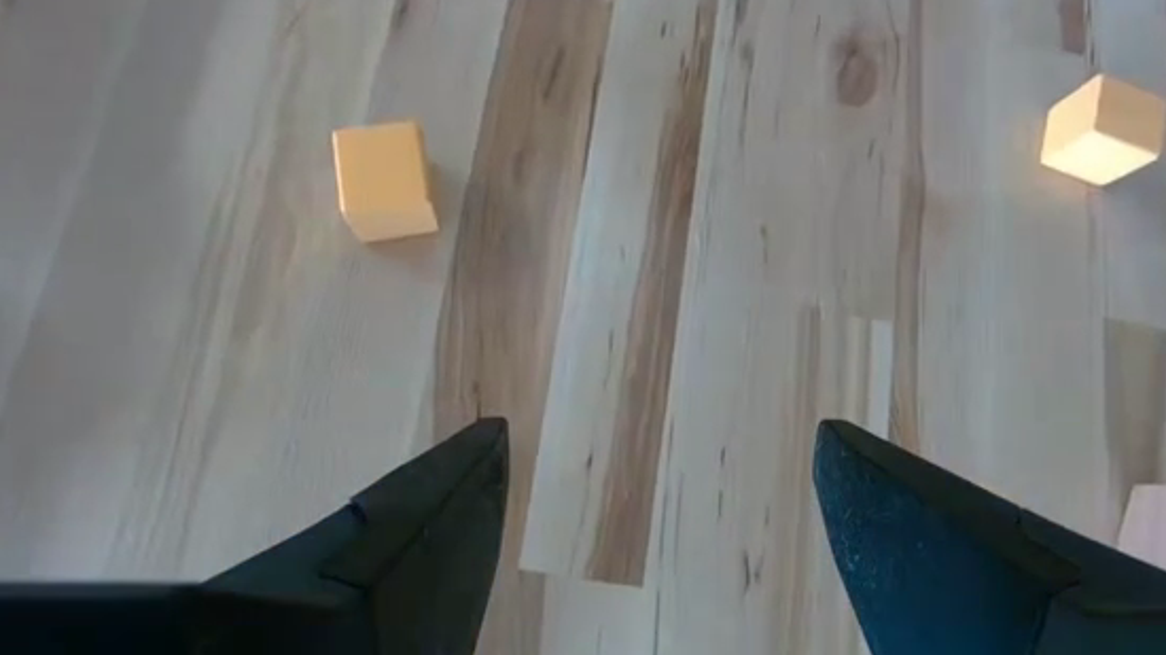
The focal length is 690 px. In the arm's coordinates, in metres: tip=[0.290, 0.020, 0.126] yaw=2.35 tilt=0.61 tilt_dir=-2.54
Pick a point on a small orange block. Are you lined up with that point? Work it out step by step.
Small orange block: pixel (378, 151)
Going straight down, the gripper lands at: (596, 485)
Offset right in the picture: about -0.076 m
Offset up in the picture: about 0.108 m
Picture right, in the arm's axes = (cos(yaw), sin(yaw)) = (cos(2.35), sin(2.35)) = (-0.703, 0.711)
Picture up, in the arm's axes = (-sin(yaw), cos(yaw)) = (-0.711, -0.703)
Move = offset right * picture right + offset up * picture up = -0.076 * (-0.703, 0.711) + 0.108 * (-0.711, -0.703) = (-0.023, -0.130) m
Target = tip + move = (0.290, 0.020) + (-0.023, -0.130) = (0.267, -0.110) m
Distance to move = sqrt((-0.023)^2 + (-0.130)^2) = 0.132 m
Lined up (within 0.02 m)? 0.132 >= 0.02, so no
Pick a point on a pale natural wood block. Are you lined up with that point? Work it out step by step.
Pale natural wood block: pixel (1107, 124)
Going straight down, the gripper lands at: (596, 485)
Offset right in the picture: about 0.202 m
Offset up in the picture: about 0.139 m
Picture right, in the arm's axes = (cos(yaw), sin(yaw)) = (cos(2.35), sin(2.35)) = (-0.703, 0.711)
Picture up, in the arm's axes = (-sin(yaw), cos(yaw)) = (-0.711, -0.703)
Move = offset right * picture right + offset up * picture up = 0.202 * (-0.703, 0.711) + 0.139 * (-0.711, -0.703) = (-0.241, 0.046) m
Target = tip + move = (0.290, 0.020) + (-0.241, 0.046) = (0.049, 0.066) m
Distance to move = sqrt((-0.241)^2 + 0.046^2) = 0.245 m
Lined up (within 0.02 m)? 0.245 >= 0.02, so no
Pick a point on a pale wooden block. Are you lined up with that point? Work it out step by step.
Pale wooden block: pixel (1154, 541)
Going straight down, the gripper lands at: (596, 485)
Offset right in the picture: about 0.204 m
Offset up in the picture: about -0.021 m
Picture right, in the arm's axes = (cos(yaw), sin(yaw)) = (cos(2.35), sin(2.35)) = (-0.703, 0.711)
Picture up, in the arm's axes = (-sin(yaw), cos(yaw)) = (-0.711, -0.703)
Move = offset right * picture right + offset up * picture up = 0.204 * (-0.703, 0.711) + (-0.021) * (-0.711, -0.703) = (-0.128, 0.160) m
Target = tip + move = (0.290, 0.020) + (-0.128, 0.160) = (0.162, 0.180) m
Distance to move = sqrt((-0.128)^2 + 0.160^2) = 0.205 m
Lined up (within 0.02 m)? 0.205 >= 0.02, so no
